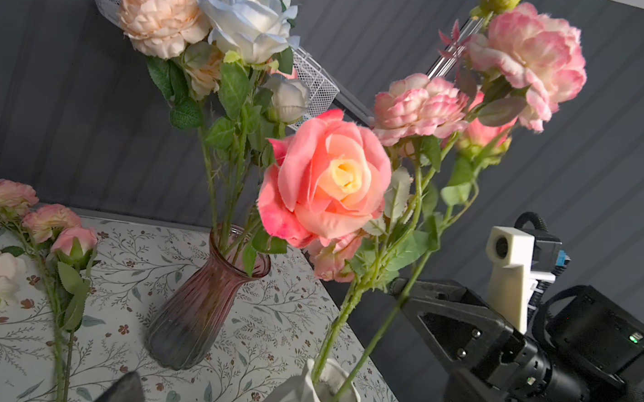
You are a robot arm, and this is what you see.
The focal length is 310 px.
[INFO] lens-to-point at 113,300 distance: 46.3 centimetres
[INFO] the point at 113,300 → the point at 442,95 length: 53.3 centimetres
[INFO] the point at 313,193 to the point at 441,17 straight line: 83.7 centimetres
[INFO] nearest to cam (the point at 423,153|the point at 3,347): the point at 423,153
